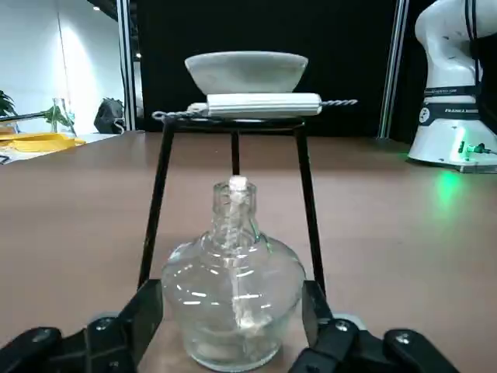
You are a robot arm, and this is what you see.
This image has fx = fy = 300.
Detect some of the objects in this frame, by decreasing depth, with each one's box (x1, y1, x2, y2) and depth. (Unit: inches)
1. green plant: [43, 106, 73, 127], 41.0 in
2. yellow plastic object: [0, 134, 85, 152], 32.6 in
3. black metal tripod stand: [138, 118, 325, 291], 6.3 in
4. white ceramic bowl: [185, 51, 308, 95], 5.6 in

